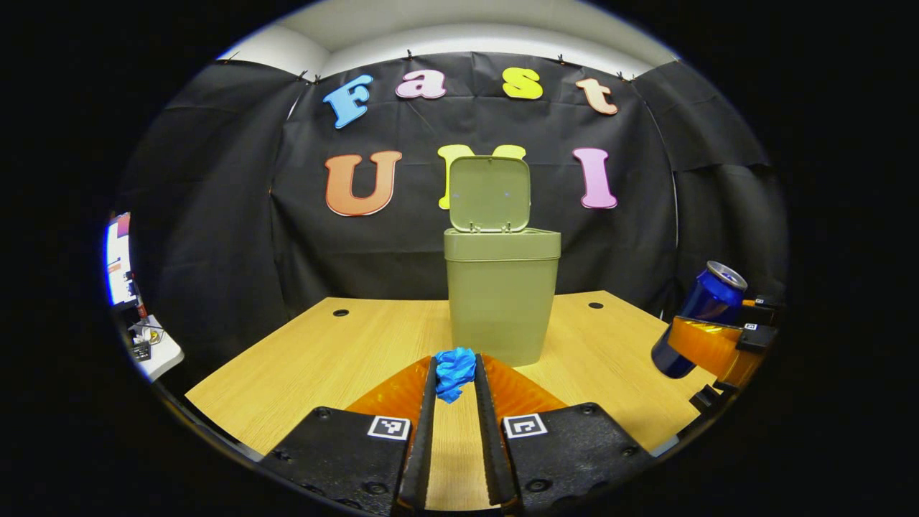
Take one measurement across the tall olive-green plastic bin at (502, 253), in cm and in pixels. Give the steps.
Real span ~ 17.0 cm
Edge pixels: (445, 256), (556, 265)
Span in pixels = sqrt((556 - 445)**2 + (265 - 256)**2) = 111 px
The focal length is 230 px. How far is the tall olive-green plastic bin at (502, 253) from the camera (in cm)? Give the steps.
Distance from the camera = focal length * real span / span in pixels = 230 * 17.0 / 111 = 35.2 cm
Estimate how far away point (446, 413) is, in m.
0.271
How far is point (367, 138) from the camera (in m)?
0.682
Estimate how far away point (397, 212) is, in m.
0.737
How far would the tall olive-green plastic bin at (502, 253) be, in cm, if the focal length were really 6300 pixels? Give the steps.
Distance from the camera = focal length * real span / span in pixels = 6300 * 17.0 / 111 = 964.9 cm
